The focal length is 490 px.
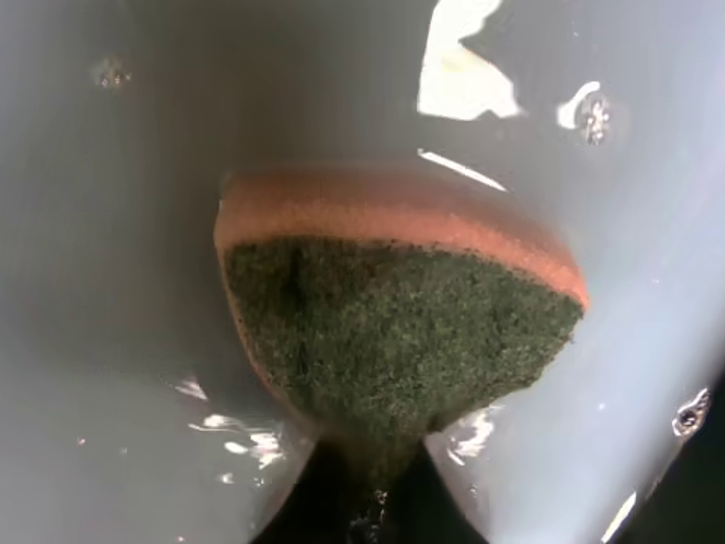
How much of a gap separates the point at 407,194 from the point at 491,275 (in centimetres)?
1.8

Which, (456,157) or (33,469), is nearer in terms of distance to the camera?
(456,157)

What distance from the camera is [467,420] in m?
0.094

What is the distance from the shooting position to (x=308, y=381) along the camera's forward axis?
0.077 metres

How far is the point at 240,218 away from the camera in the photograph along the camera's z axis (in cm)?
7.2

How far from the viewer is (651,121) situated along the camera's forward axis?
0.075 metres

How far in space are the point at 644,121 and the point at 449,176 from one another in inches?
1.25

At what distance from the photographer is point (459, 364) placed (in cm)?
7.8

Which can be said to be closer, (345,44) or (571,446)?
(345,44)

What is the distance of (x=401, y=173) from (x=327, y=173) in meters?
0.011

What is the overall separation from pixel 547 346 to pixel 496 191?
27 millimetres

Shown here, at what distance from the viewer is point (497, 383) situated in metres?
0.081

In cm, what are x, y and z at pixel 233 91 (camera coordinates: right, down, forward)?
(-1.8, -2.6, 7.1)

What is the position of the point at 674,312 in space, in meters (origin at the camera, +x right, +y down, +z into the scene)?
(0.057, 0.007, 0.088)

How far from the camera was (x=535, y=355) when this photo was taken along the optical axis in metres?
0.081

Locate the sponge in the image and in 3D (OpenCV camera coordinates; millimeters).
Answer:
(399, 340), at (6, 10, 75)

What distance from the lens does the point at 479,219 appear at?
7.5 cm
